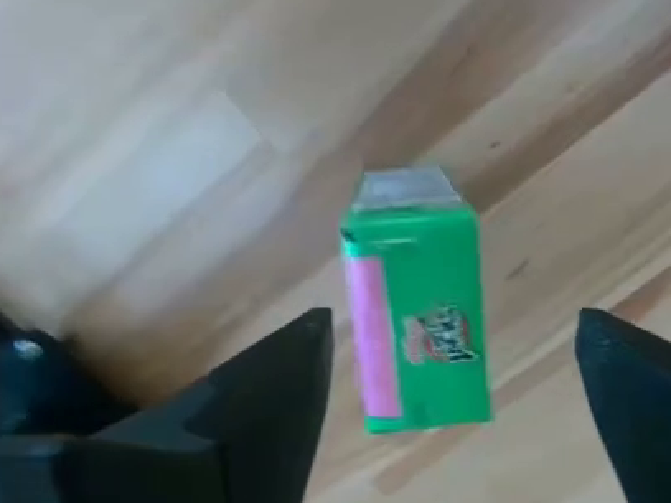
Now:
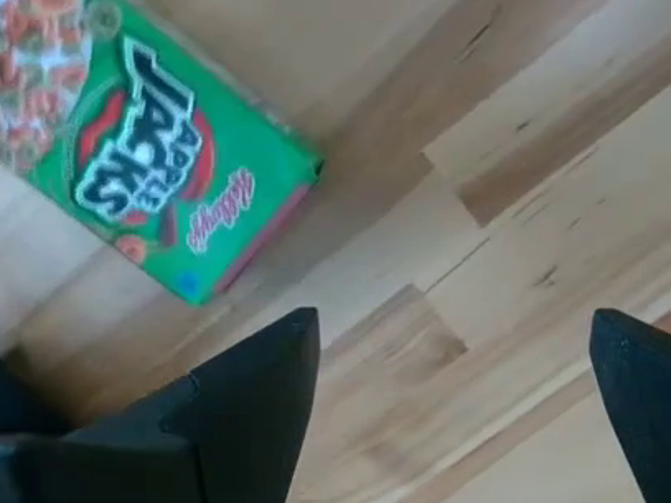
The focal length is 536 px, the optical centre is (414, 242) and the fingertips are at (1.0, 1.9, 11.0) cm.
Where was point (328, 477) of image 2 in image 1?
[338, 440]
